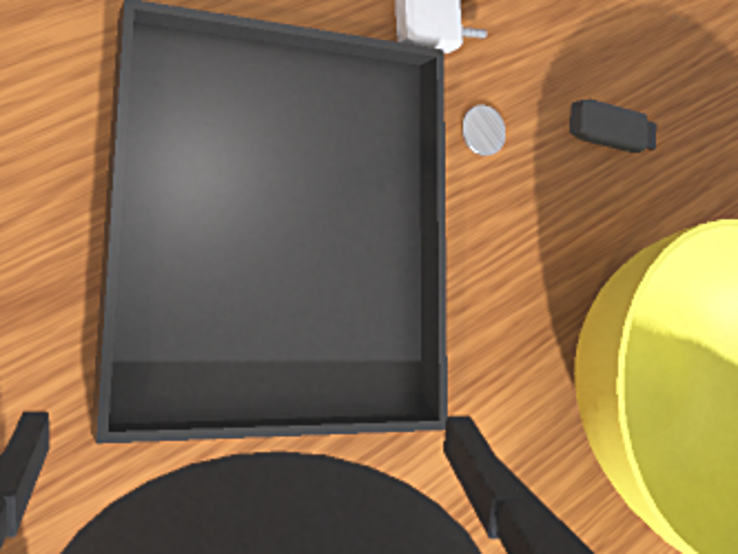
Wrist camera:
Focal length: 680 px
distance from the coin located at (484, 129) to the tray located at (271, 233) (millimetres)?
roughly 120 mm
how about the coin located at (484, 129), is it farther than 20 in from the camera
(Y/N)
N
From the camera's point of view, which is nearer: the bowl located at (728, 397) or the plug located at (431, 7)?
the plug
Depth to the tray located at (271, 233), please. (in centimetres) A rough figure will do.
roughly 28 cm
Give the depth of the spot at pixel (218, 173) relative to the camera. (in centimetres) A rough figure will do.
roughly 27 cm
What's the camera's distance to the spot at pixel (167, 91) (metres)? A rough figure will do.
roughly 0.26 m
